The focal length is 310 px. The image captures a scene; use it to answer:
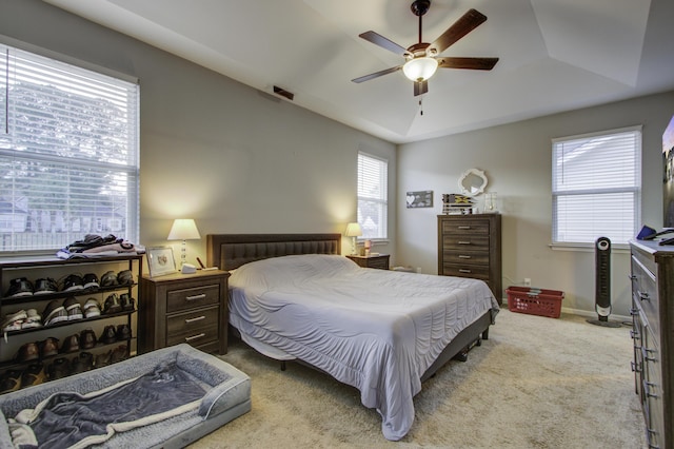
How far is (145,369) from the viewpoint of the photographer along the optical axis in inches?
90.4

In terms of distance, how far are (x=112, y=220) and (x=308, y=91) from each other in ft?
8.60

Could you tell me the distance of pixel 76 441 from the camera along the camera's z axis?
1.62 metres

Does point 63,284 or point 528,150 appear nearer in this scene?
point 63,284

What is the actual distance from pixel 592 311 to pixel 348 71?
4.68 metres

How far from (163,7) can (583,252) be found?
5.75 meters

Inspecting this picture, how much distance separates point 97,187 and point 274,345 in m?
2.12

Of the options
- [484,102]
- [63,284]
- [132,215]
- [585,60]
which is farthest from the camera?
[484,102]

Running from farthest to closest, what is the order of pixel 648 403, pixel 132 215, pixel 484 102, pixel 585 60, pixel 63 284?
pixel 484 102, pixel 585 60, pixel 132 215, pixel 63 284, pixel 648 403

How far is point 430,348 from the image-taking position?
224 cm

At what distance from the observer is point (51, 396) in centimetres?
188

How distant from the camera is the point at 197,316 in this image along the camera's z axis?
2.82 metres

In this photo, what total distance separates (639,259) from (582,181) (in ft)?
10.9

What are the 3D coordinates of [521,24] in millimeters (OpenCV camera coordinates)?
(1926, -2079, 3211)

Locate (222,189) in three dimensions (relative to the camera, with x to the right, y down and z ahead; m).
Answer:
(-1.34, -0.41, 3.60)

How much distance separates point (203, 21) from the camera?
2775mm

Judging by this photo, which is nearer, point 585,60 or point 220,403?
point 220,403

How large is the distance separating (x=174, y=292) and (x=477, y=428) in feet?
8.25

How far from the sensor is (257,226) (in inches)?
155

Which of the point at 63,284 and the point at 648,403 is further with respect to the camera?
the point at 63,284

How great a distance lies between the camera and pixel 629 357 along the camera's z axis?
2951mm

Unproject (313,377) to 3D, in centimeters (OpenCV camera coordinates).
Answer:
(-20, 127, 255)

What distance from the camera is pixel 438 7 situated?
290cm
